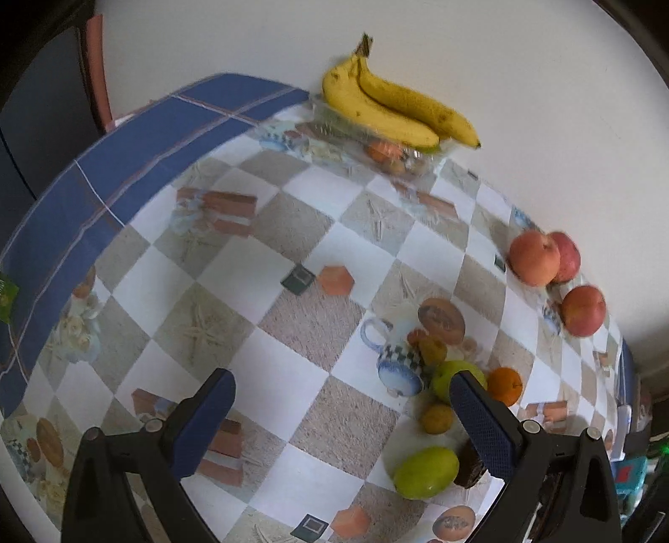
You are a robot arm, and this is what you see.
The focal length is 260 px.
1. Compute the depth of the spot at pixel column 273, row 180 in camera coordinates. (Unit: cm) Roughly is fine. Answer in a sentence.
The range from the camera to the spot at pixel column 273, row 180 is 26 cm.
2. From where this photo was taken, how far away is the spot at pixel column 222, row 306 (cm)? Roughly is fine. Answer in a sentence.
In this image, the depth of the spot at pixel column 222, row 306 is roughly 19 cm.
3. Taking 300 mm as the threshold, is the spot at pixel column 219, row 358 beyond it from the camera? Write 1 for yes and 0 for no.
0
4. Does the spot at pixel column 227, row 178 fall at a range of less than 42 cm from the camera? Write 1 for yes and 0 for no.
1
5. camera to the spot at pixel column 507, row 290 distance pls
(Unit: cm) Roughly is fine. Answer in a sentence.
Along the camera's viewing axis, the spot at pixel column 507, row 290 is 25 cm out.
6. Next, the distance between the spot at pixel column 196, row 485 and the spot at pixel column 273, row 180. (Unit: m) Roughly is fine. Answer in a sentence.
As the crow flies, the spot at pixel column 196, row 485 to the spot at pixel column 273, row 180 is 0.29 m.
